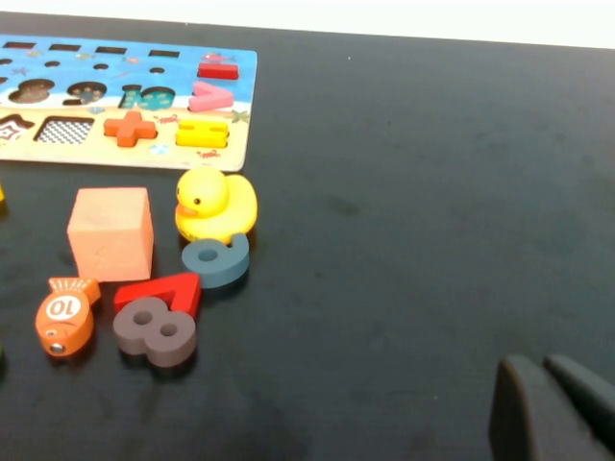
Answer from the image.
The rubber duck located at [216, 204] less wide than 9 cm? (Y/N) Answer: Y
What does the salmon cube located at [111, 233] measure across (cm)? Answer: about 4.5 cm
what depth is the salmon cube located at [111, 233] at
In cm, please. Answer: about 29.0 cm
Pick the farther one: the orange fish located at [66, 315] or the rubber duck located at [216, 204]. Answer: the rubber duck
